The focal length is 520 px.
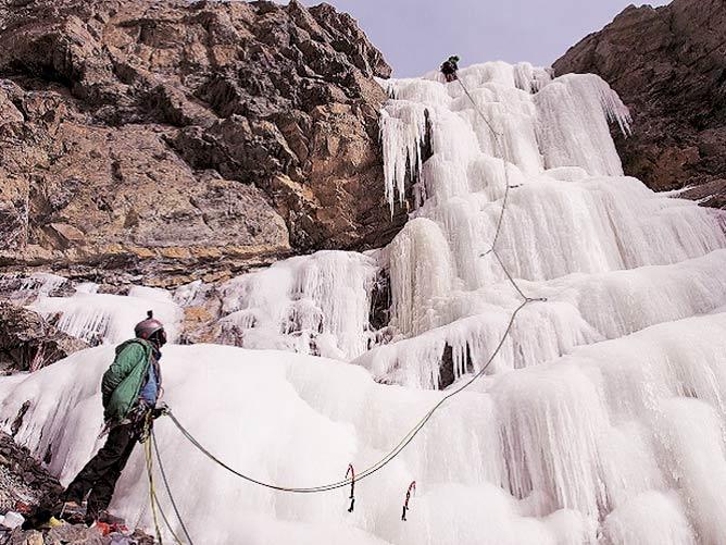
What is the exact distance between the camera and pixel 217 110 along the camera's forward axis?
13.6 meters

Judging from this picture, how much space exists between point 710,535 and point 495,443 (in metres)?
1.59

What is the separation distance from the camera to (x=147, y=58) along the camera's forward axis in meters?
14.2

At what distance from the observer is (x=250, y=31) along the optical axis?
15.2 metres

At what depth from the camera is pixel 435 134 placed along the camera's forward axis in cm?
1371

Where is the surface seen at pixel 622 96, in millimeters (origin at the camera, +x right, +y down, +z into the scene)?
(7659, -5202, 15312)

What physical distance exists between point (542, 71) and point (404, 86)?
5.27 meters

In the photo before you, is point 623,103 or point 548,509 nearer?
point 548,509

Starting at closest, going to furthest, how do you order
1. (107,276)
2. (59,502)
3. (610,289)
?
(59,502) < (610,289) < (107,276)

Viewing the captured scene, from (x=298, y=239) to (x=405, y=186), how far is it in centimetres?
303

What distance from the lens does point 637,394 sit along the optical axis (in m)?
4.48

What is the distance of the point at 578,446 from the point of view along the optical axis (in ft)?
13.8

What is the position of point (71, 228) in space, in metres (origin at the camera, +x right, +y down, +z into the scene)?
(-6.07, -0.91, 10.79)

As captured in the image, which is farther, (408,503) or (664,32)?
(664,32)

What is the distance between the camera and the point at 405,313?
32.0 ft

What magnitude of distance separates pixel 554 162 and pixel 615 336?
850cm

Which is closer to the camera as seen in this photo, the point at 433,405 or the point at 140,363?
the point at 140,363

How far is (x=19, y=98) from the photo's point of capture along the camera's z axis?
12.1 metres

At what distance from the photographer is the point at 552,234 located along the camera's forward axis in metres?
9.72

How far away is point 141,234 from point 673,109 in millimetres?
14078

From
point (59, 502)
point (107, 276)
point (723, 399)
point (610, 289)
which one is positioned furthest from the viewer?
point (107, 276)

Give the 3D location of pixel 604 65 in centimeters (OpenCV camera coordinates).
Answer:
(750, -641, 1608)

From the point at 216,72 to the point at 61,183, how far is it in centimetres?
518
